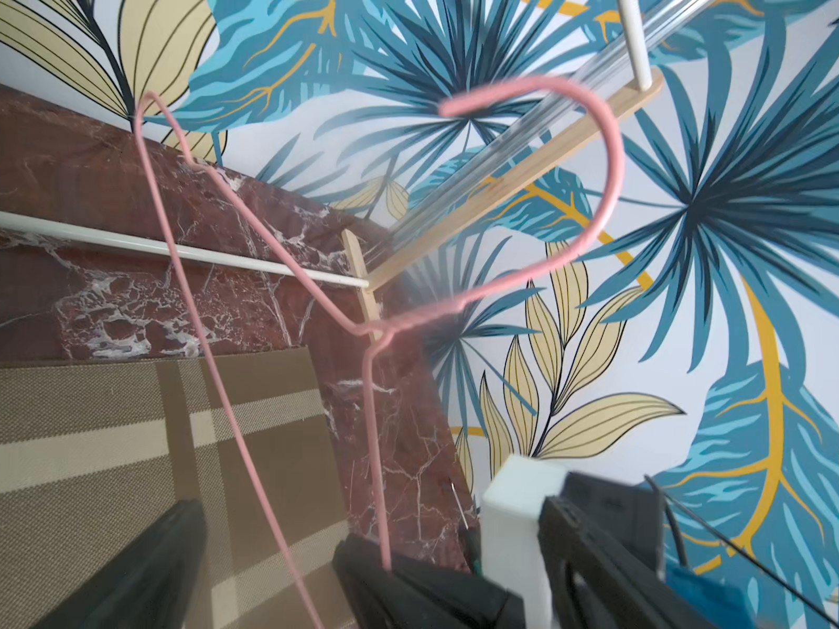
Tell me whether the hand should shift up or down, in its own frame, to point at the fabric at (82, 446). down
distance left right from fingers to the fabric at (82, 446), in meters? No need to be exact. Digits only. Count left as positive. +0.24
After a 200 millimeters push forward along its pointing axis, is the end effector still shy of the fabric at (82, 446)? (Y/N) N.
